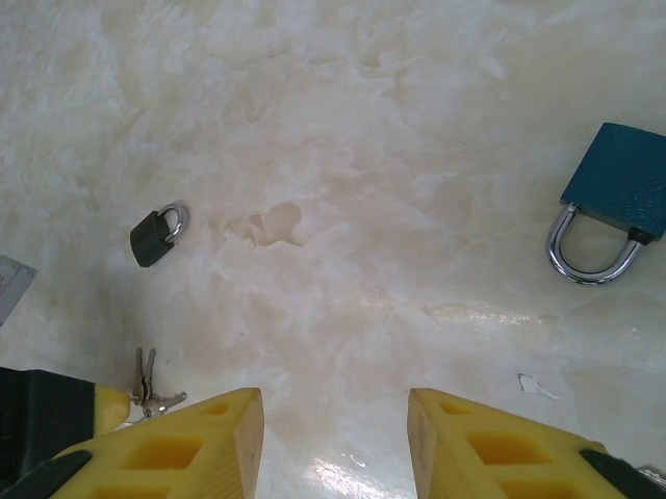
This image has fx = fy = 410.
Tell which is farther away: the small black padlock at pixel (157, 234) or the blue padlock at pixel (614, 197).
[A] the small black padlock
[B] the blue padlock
A
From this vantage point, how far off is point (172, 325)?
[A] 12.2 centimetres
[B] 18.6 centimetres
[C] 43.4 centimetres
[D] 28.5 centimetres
D
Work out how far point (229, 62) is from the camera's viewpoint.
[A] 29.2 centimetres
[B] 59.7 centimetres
A
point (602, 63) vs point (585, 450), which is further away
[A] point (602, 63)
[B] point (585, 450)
A
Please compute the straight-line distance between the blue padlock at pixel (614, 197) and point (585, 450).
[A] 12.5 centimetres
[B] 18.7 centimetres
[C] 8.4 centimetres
A
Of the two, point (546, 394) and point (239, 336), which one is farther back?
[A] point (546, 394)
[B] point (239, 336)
B
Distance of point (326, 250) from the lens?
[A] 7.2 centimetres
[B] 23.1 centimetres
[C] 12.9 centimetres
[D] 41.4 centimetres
B
